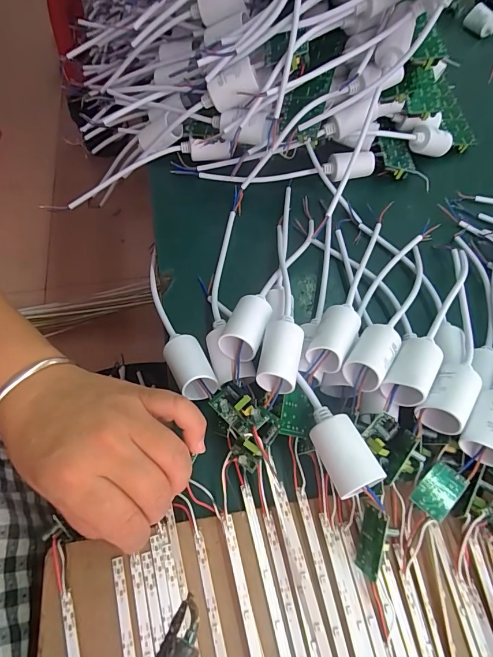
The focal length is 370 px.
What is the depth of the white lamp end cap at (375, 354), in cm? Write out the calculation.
Opposite edges: (390, 326), (354, 388)
Physical size: about 5.1 cm
Apparent size = sqrt((390 - 354)^2 + (388 - 326)^2) = 72 px
Depth = focal length * physical size / apparent size = 370 * 5.1 / 72 = 26.2 cm
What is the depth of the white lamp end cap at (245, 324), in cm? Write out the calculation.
Opposite edges: (260, 295), (232, 359)
Physical size: about 5.1 cm
Apparent size = sqrt((260 - 232)^2 + (359 - 295)^2) = 70 px
Depth = focal length * physical size / apparent size = 370 * 5.1 / 70 = 27.0 cm
